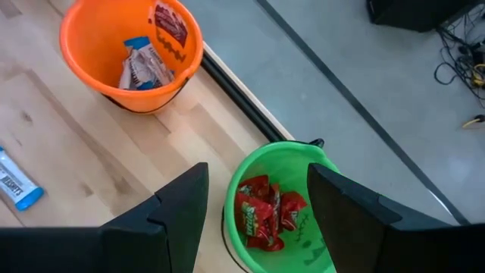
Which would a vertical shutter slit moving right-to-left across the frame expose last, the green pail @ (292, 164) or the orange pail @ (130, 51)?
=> the orange pail
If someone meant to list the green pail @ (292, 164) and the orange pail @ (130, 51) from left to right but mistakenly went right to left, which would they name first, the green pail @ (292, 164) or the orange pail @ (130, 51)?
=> the green pail
